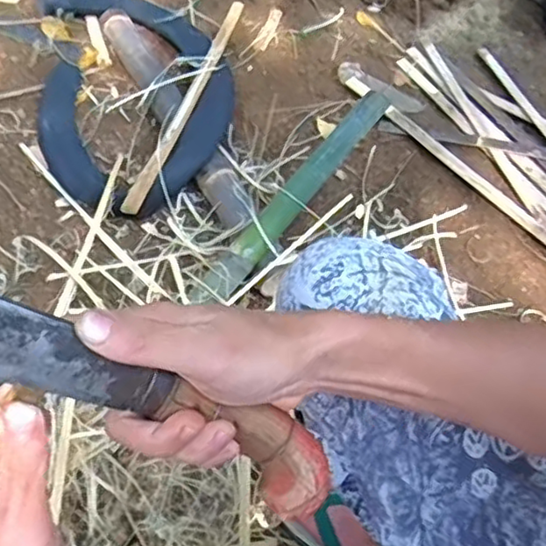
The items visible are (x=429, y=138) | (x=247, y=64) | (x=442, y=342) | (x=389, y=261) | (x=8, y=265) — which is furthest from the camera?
(x=247, y=64)

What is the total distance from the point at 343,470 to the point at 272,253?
1.525 ft

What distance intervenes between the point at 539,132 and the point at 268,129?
50.5 centimetres

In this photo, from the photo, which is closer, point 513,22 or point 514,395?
point 514,395

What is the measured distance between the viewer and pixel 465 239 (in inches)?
41.10

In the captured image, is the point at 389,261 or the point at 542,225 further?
the point at 542,225

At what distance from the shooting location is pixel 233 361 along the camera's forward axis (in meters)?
0.31

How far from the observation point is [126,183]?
3.737ft

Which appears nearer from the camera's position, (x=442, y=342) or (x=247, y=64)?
(x=442, y=342)

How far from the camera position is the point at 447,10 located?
4.606 ft

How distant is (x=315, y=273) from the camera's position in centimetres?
47.8

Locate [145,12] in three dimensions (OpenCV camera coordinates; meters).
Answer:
(-0.265, -0.543, 1.340)

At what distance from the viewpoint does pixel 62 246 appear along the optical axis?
1.04m

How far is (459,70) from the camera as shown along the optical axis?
1.26 metres

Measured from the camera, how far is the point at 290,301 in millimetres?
485

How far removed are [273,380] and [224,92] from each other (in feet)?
3.23

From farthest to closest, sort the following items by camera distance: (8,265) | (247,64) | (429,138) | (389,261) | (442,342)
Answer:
(247,64) → (429,138) → (8,265) → (389,261) → (442,342)

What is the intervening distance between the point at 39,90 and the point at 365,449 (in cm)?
103.4

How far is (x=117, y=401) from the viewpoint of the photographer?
33.0 cm

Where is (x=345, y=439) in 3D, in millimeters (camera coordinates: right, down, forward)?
(56, 126, 500)

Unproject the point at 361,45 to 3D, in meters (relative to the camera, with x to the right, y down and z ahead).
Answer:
(0.186, -0.478, 1.319)

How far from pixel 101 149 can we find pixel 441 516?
2.999ft

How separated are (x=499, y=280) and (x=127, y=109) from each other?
0.72 metres
